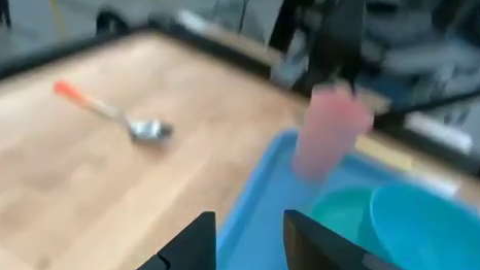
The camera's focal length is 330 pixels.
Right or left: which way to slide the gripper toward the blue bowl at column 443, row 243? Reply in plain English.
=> Hmm, right.
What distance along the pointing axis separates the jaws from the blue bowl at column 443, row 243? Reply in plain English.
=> About 21.8 centimetres along the axis.
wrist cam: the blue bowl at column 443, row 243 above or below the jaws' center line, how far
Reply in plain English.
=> Estimate: 15.4 centimetres down.
